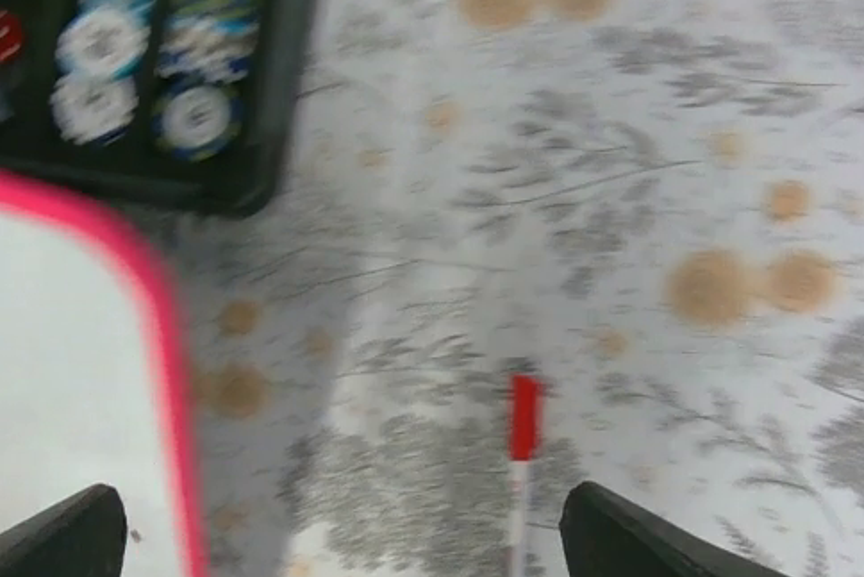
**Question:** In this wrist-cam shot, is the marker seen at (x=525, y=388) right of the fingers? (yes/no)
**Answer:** yes

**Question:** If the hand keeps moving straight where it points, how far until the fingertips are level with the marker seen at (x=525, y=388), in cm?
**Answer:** about 16.8cm

